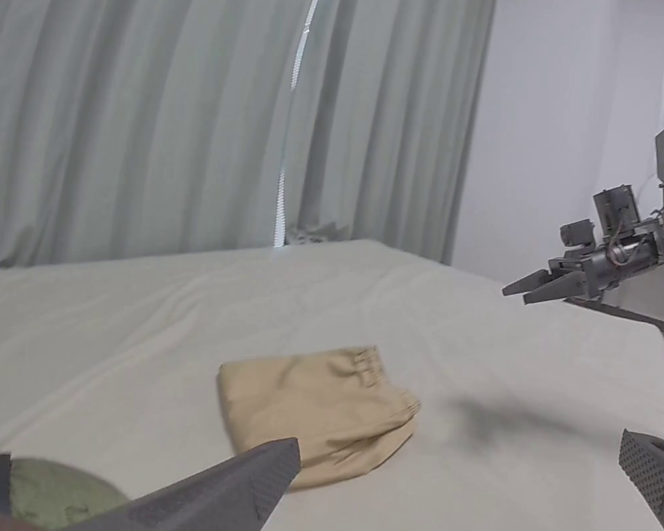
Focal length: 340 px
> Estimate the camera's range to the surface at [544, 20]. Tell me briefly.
Roughly 1.73 m.
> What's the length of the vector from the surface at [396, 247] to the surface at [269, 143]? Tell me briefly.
Roughly 0.94 m in a straight line.
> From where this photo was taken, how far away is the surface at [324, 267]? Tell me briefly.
The surface at [324, 267] sits about 1.23 m away.
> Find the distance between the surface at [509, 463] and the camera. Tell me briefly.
The camera is 0.36 m from the surface at [509, 463].
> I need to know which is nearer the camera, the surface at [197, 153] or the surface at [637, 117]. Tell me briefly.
I'd say the surface at [197, 153].
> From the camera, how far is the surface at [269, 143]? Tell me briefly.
About 1.37 m from the camera.
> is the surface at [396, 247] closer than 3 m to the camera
Yes.
